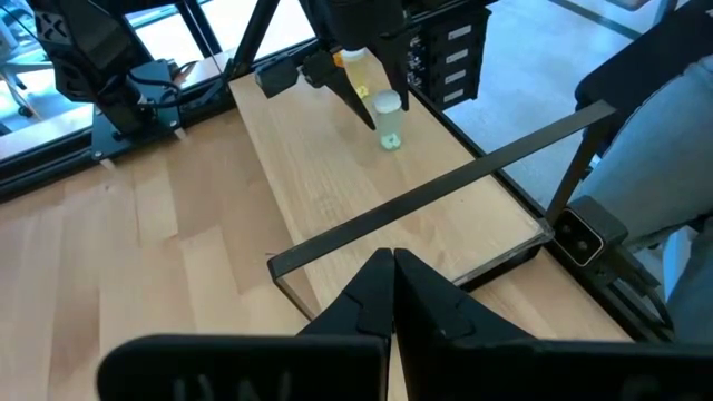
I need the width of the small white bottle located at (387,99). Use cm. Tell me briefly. For the small white bottle located at (387,99), the width is 2.7 cm.
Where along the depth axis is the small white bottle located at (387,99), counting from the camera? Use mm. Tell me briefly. The small white bottle located at (387,99) sits 342 mm from the camera.
